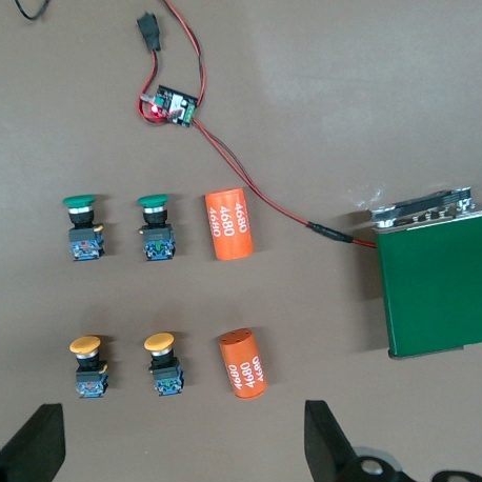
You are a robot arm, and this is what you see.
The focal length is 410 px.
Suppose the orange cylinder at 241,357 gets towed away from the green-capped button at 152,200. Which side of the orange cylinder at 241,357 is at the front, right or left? right
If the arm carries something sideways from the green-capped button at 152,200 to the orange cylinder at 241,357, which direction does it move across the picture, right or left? right
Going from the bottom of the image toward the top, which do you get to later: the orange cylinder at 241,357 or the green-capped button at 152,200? the green-capped button
